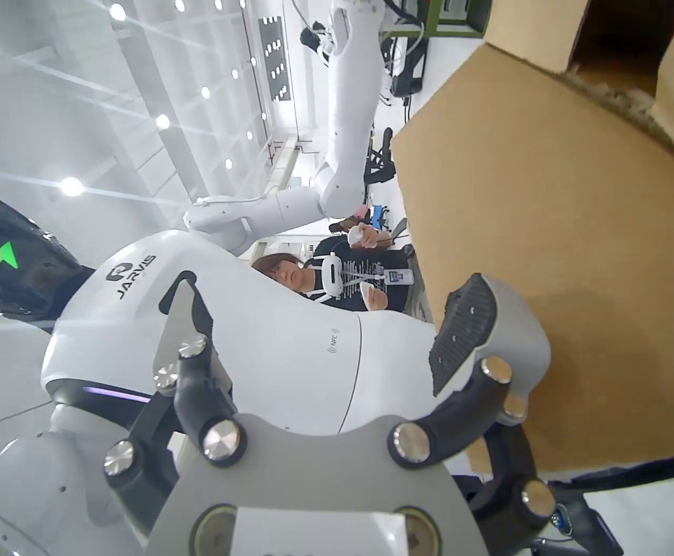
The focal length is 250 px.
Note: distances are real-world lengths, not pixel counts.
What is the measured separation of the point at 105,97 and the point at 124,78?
483 millimetres

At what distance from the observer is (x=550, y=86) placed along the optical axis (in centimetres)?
13.5

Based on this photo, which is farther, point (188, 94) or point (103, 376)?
point (188, 94)

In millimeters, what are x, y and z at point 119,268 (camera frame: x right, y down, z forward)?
(-278, -3, 328)

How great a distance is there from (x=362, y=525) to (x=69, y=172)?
5.155 m

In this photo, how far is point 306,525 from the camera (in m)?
0.045

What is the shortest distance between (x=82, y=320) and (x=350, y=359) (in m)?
0.338

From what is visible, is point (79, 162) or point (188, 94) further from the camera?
point (188, 94)

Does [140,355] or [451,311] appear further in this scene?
[140,355]

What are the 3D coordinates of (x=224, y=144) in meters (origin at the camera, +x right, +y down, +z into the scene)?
(-2.399, -2.934, 5.757)

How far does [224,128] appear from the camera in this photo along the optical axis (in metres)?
5.626

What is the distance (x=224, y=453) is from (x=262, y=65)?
7.817 m

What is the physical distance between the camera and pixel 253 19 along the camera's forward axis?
17.181 ft

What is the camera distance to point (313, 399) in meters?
0.325

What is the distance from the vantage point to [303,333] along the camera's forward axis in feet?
1.196

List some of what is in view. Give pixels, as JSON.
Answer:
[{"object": "cardboard", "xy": [536, 210]}]

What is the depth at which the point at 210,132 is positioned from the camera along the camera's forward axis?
5.312 m

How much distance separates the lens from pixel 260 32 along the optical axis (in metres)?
5.381
